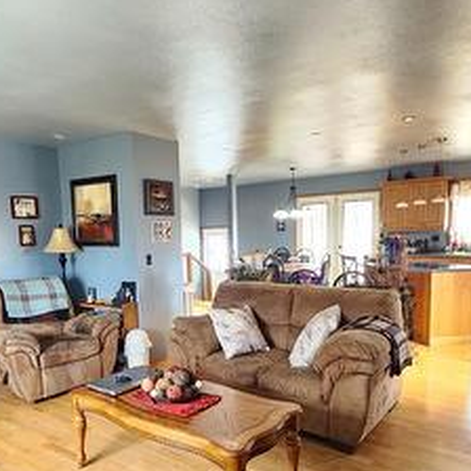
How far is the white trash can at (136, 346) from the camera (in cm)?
425.0
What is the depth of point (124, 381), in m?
2.69
